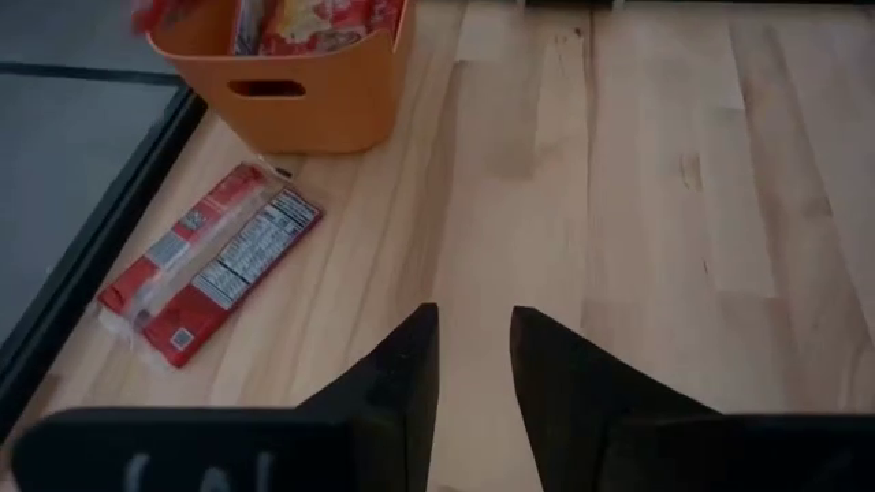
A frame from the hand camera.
Q: how far are the fingertips from the orange basket @ 311,103, in metres? -> approx 0.292 m
Are my fingertips within 0.52 m of the popcorn bag @ 171,299? Write 1 for yes and 0 for no. -> 1
